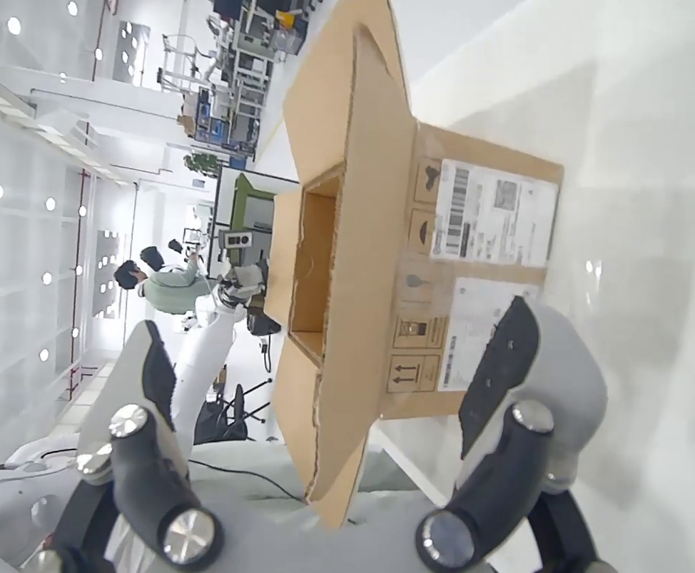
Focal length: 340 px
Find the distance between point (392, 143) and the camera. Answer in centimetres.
20 centimetres
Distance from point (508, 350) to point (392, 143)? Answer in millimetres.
151 millimetres
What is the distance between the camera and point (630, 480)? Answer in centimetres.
23 centimetres
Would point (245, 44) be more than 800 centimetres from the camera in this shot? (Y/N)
N
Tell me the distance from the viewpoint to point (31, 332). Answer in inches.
197 inches
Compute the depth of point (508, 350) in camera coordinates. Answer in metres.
0.09 metres
